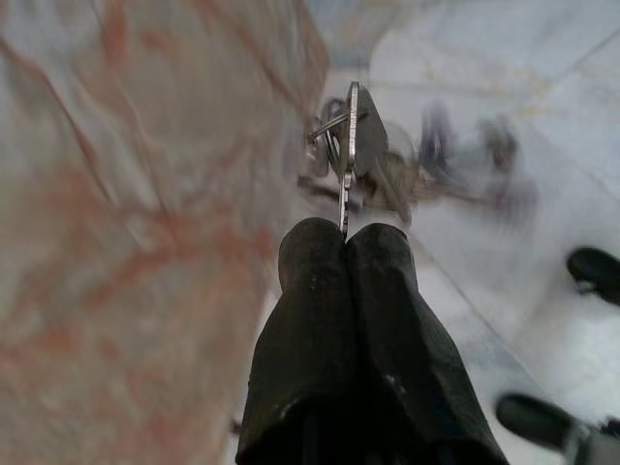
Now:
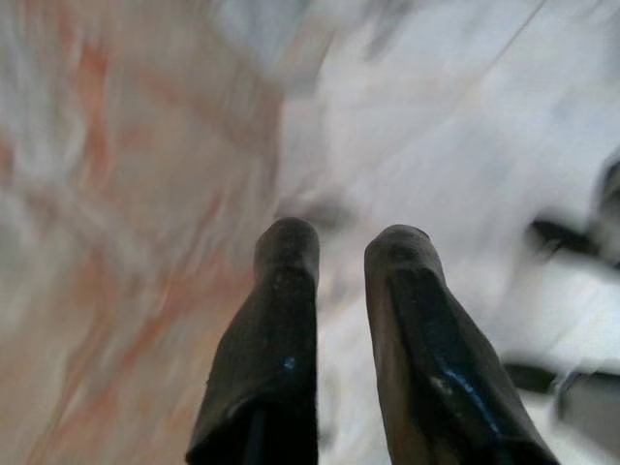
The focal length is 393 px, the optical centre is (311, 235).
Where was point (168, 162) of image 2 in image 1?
[196, 81]
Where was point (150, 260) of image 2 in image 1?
[153, 186]
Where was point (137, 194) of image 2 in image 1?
[152, 105]
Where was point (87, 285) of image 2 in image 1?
[71, 192]
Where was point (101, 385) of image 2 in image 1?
[64, 313]
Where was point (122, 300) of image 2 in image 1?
[110, 222]
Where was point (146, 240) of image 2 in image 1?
[153, 162]
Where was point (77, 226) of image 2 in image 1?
[73, 118]
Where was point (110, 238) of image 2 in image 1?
[110, 146]
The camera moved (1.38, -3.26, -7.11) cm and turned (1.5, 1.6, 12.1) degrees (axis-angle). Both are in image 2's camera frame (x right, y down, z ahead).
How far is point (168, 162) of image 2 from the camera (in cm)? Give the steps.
In image 1: (196, 81)
Lens distortion: small
Corrected for the turn = (196, 81) rotated by (-1.5, -1.6, -12.1) degrees = (156, 120)
Shift in y = 120 − 162 = -42 px
Pixels from centre = 120 − 235 = -115 px
Depth = (focal length × move down − pixels from centre × move ahead) ÷ shift = (393 × (-3.26) − (-115) × (-7.11)) ÷ (-42) = (-1281.18 − 817.65) ÷ (-42) = -2098.83 ÷ (-42) = 50.0 cm
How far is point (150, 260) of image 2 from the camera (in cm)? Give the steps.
In image 1: (153, 186)
Lens distortion: small
Corrected for the turn = (153, 186) rotated by (-1.5, -1.6, -12.1) degrees = (135, 231)
Shift in y = 231 − 260 = -29 px
Pixels from centre = 231 − 235 = -4 px
Depth = (focal length × move down − pixels from centre × move ahead) ÷ shift = (393 × (-3.26) − (-4) × (-7.11)) ÷ (-29) = (-1281.18 − 28.44) ÷ (-29) = -1309.62 ÷ (-29) = 45.2 cm
